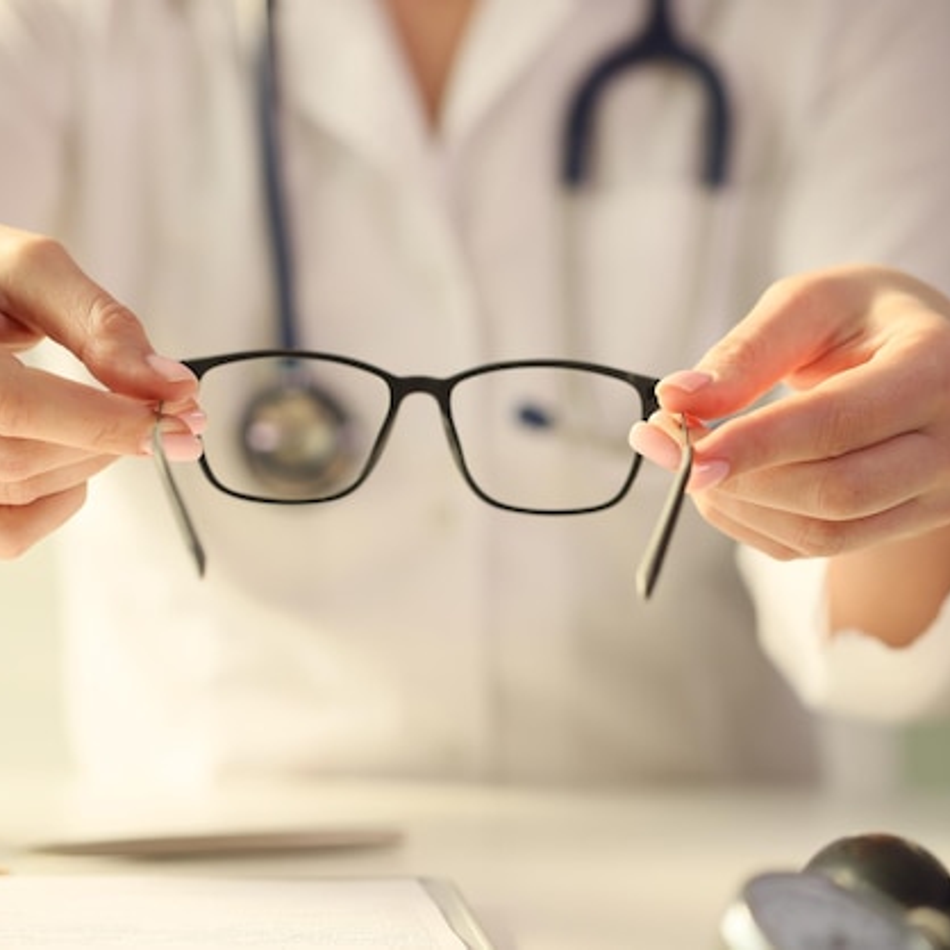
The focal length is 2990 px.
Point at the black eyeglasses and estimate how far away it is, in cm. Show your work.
Location: (480, 419)
Opposite edges: (157, 432), (689, 446)
Size in pixels = sqrt((689 - 157)^2 + (446 - 432)^2) = 532 px
Actual size: about 17.4 cm
Depth = focal length * actual size / size in pixels = 2990 * 17.4 / 532 = 97.8 cm
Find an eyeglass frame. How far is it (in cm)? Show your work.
Location: (453, 439)
Opposite edges: (153, 430), (689, 462)
Size in pixels = sqrt((689 - 153)^2 + (462 - 430)^2) = 537 px
Actual size: about 13.1 cm
Depth = focal length * actual size / size in pixels = 2990 * 13.1 / 537 = 72.9 cm
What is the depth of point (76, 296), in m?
0.72
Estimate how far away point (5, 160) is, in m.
0.96
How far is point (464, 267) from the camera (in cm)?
98.0
